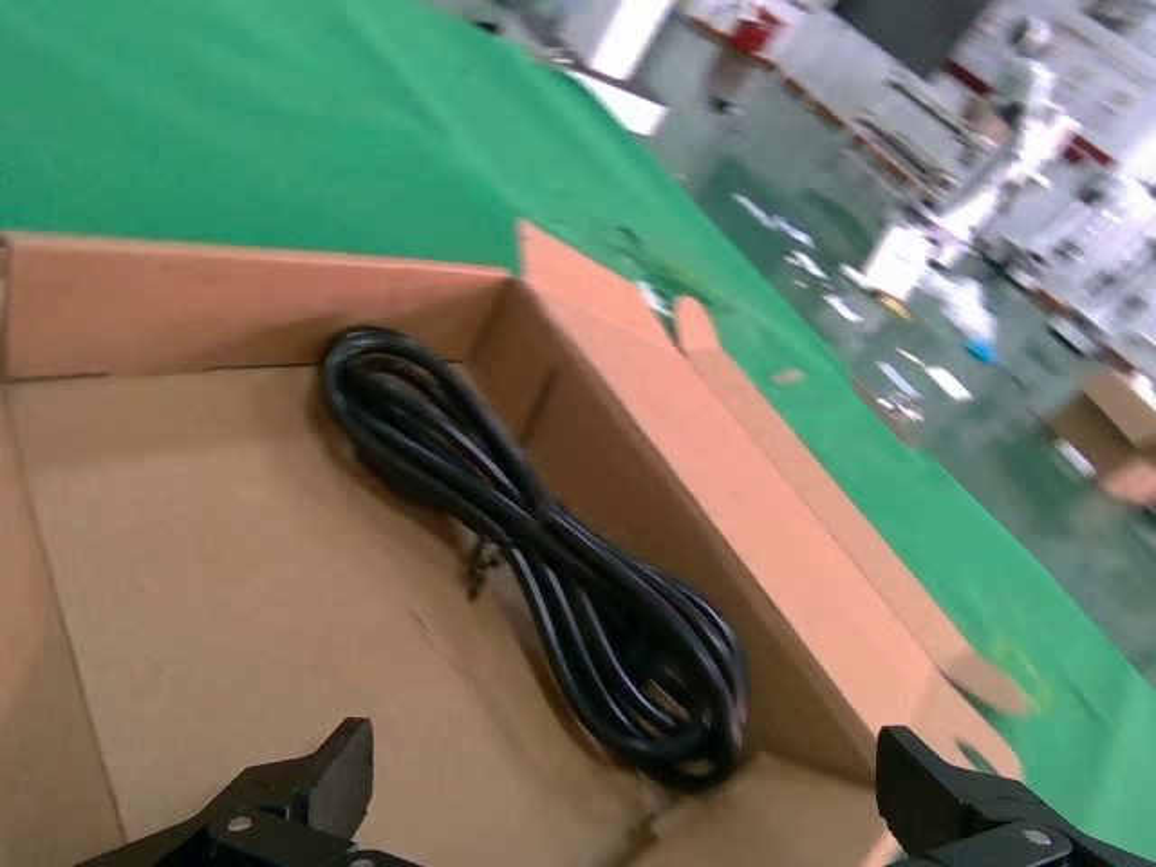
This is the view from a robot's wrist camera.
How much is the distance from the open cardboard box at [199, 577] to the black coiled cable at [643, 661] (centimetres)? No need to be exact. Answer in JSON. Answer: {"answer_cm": 13}
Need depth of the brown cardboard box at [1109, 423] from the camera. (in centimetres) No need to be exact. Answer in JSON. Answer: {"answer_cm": 328}
